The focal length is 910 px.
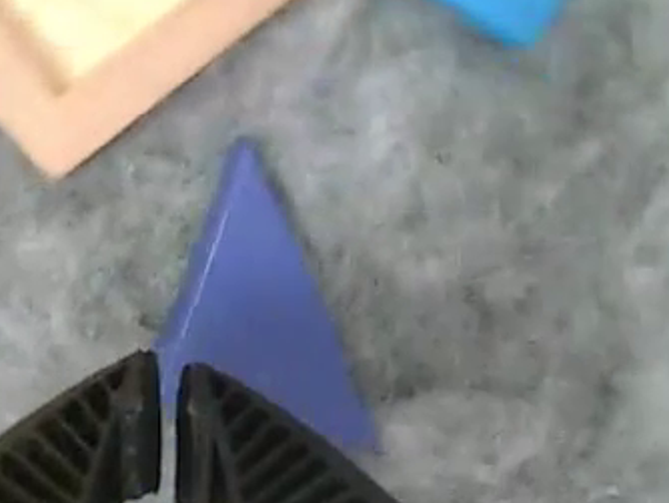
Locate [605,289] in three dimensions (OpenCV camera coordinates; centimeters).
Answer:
(5.4, 0.8, 19.6)

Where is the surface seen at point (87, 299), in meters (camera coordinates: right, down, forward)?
(-0.043, 0.008, 0.154)

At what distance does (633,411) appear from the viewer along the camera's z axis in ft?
0.684

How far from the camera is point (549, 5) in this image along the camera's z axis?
6.42 inches

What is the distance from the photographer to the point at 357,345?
17.8cm

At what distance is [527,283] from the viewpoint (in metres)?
0.189

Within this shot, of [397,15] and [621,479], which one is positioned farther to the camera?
[621,479]

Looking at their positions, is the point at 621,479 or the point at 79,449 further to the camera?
the point at 621,479

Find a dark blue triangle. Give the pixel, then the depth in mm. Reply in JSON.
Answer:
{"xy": [265, 313], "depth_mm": 160}

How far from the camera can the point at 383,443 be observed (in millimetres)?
186

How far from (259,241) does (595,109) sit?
7.2cm

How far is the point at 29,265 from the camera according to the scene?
148 mm

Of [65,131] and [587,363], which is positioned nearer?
[65,131]

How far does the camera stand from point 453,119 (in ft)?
0.563

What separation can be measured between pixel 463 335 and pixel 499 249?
0.060ft

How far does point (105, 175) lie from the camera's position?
14.9 cm

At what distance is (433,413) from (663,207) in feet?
0.203
